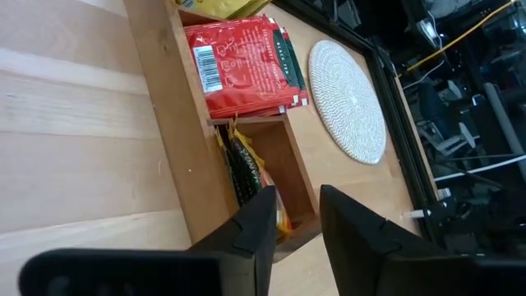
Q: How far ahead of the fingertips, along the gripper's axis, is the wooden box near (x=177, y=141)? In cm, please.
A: Approx. 6.7 centimetres.
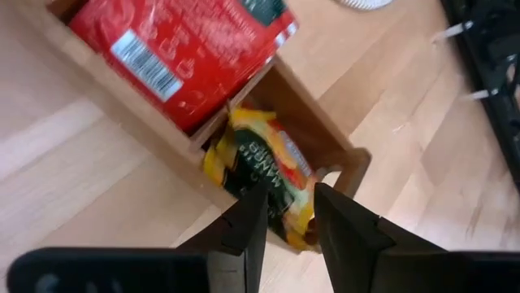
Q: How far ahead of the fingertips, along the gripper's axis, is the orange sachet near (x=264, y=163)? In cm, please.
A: Approx. 2.2 centimetres.
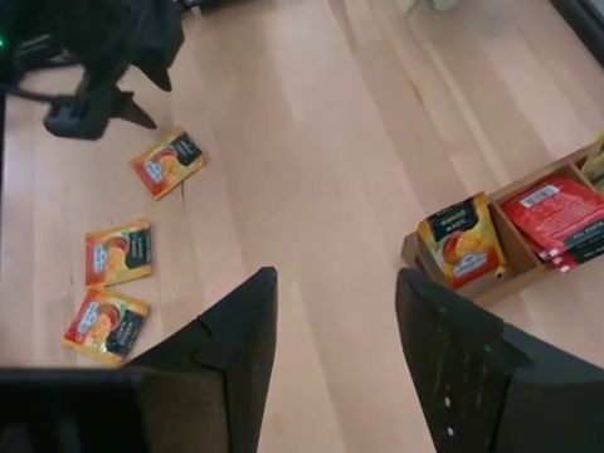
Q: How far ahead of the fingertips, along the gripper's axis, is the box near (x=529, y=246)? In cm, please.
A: Approx. 21.3 centimetres.
